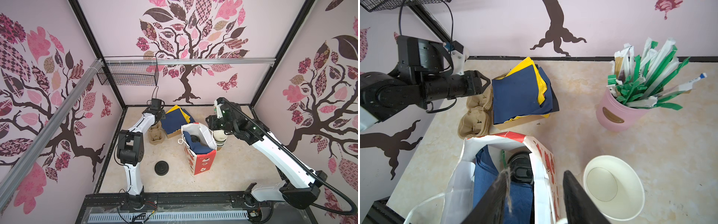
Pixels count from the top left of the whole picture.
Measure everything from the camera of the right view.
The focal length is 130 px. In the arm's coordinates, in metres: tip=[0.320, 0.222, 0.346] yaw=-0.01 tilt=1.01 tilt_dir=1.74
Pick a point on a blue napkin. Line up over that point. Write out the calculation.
Blue napkin: pixel (484, 175)
Going straight down, the gripper lands at: (549, 179)
Offset right in the picture ≈ -0.111 m
Offset up in the picture ≈ 0.008 m
Picture right, in the arm's axes = (cos(yaw), sin(yaw)) = (cos(-0.01), sin(-0.01)) = (1.000, -0.010)
Picture up, in the arm's axes = (-sin(yaw), cos(yaw)) = (0.010, 1.000)
Move = offset right × picture right + offset up × picture up = -0.111 × (1.000, -0.010) + 0.008 × (0.010, 1.000) = (-0.111, 0.009) m
Target = tip + move = (0.320, 0.222) + (-0.111, 0.009) = (0.209, 0.231) m
Distance to move = √((-0.111)² + 0.009²) = 0.111 m
Lined up to begin with (within 0.02 m)? 0.111 ≥ 0.02, so no
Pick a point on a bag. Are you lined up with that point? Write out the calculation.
Bag: pixel (461, 175)
Going straight down, the gripper lands at: (549, 179)
Offset right in the picture ≈ -0.145 m
Offset up in the picture ≈ 0.008 m
Picture right, in the arm's axes = (cos(yaw), sin(yaw)) = (cos(-0.01), sin(-0.01)) = (1.000, -0.010)
Picture up, in the arm's axes = (-sin(yaw), cos(yaw)) = (0.010, 1.000)
Move = offset right × picture right + offset up × picture up = -0.145 × (1.000, -0.010) + 0.008 × (0.010, 1.000) = (-0.145, 0.009) m
Target = tip + move = (0.320, 0.222) + (-0.145, 0.009) = (0.175, 0.231) m
Distance to move = √((-0.145)² + 0.009²) = 0.145 m
Lined up (within 0.02 m)? 0.145 ≥ 0.02, so no
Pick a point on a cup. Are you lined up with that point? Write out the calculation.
Cup: pixel (521, 166)
Going straight down, the gripper lands at: (549, 179)
Offset right in the picture ≈ -0.078 m
Offset up in the picture ≈ 0.026 m
Picture right, in the arm's axes = (cos(yaw), sin(yaw)) = (cos(-0.01), sin(-0.01)) = (1.000, -0.010)
Picture up, in the arm's axes = (-sin(yaw), cos(yaw)) = (0.010, 1.000)
Move = offset right × picture right + offset up × picture up = -0.078 × (1.000, -0.010) + 0.026 × (0.010, 1.000) = (-0.078, 0.027) m
Target = tip + move = (0.320, 0.222) + (-0.078, 0.027) = (0.242, 0.249) m
Distance to move = √((-0.078)² + 0.027²) = 0.083 m
Lined up (within 0.02 m)? 0.083 ≥ 0.02, so no
